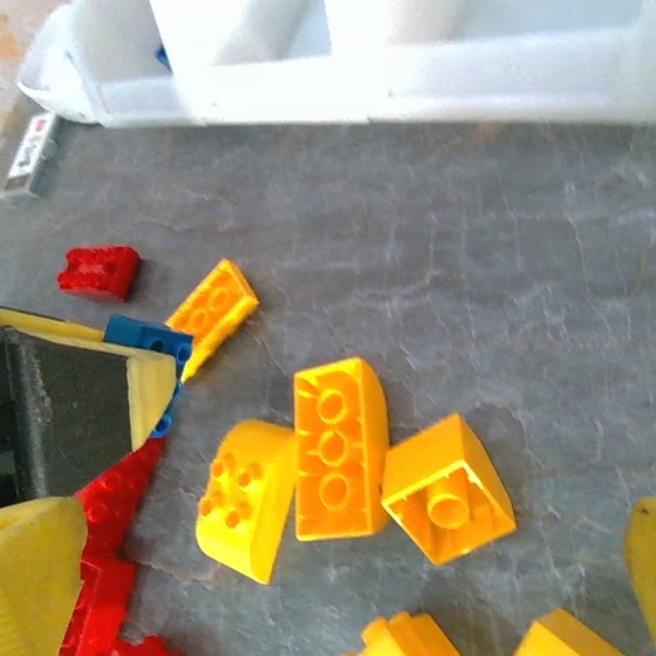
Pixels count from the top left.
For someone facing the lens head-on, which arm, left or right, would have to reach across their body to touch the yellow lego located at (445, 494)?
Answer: right
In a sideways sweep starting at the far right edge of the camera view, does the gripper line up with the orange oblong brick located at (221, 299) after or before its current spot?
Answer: after
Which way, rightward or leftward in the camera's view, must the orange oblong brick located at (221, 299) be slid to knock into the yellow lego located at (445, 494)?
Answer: rightward
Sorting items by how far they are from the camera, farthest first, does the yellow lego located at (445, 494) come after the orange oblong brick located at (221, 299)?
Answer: yes
